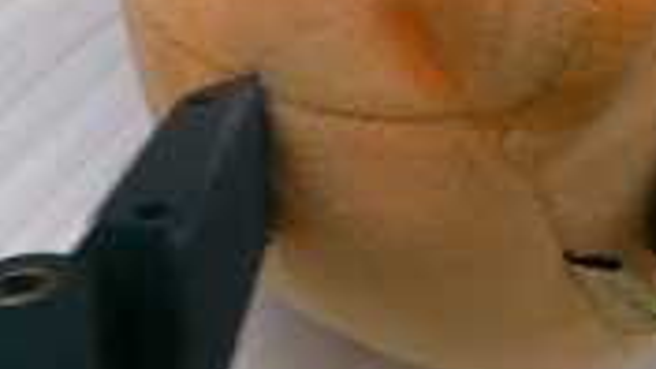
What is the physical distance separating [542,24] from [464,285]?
3.5 cm

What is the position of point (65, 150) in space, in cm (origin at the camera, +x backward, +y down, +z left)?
(-20.9, -0.9, 6.5)

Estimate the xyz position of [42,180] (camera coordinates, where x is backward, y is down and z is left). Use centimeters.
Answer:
(-20.5, -0.2, 6.9)

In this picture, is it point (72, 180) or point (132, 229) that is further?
point (72, 180)

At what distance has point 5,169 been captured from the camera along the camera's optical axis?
207 millimetres

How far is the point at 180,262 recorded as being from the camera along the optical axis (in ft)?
0.233

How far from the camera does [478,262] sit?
0.320 feet

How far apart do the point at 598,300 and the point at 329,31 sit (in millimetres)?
48

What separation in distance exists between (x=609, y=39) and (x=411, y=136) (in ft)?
0.079

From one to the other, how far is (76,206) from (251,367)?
5.9 cm

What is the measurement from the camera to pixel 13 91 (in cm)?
22.0

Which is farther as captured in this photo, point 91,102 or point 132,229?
point 91,102

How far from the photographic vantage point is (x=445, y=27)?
8.4cm

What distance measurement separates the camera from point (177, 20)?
99mm

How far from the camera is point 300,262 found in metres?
0.109

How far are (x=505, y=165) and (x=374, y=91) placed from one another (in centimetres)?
1.7

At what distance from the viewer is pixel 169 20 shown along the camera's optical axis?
3.96 inches

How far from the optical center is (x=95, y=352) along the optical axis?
0.201ft

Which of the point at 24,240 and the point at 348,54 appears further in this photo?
the point at 24,240

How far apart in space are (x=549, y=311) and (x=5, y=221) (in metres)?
0.141

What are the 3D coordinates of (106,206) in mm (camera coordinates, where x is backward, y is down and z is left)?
(-74, 2, 19)
